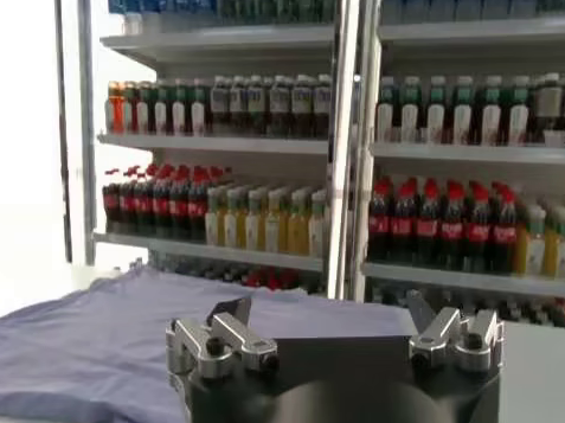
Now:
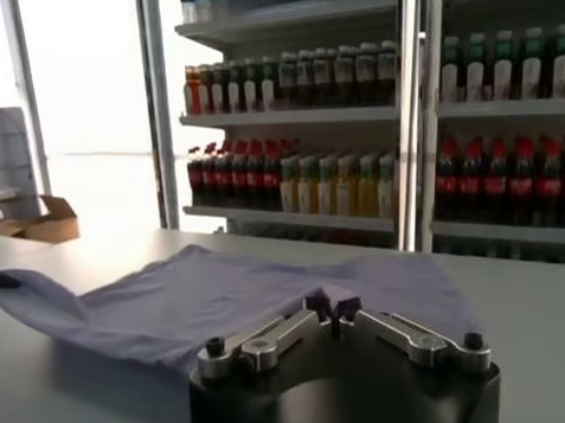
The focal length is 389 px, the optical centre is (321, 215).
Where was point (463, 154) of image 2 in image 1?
[397, 195]
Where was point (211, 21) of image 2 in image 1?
[142, 37]
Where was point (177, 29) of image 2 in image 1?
[102, 40]
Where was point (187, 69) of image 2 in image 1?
[111, 84]
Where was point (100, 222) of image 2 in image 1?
out of view
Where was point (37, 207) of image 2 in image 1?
out of view
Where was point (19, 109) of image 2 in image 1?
out of view
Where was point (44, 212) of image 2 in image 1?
out of view
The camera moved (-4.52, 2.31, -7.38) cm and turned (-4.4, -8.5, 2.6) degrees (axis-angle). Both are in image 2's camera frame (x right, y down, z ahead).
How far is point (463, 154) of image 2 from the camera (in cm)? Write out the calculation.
Match in image 1: (397, 195)
Lens distortion: small
With the camera's turn undone = (397, 195) rotated by (4.4, 8.5, -2.6) degrees = (458, 158)
Shift in x = 458 - 463 = -5 px, too small to triangulate
Depth: about 119.3 cm
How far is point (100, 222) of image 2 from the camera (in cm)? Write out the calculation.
Match in image 1: out of view, so can't triangulate
Depth: about 268.7 cm
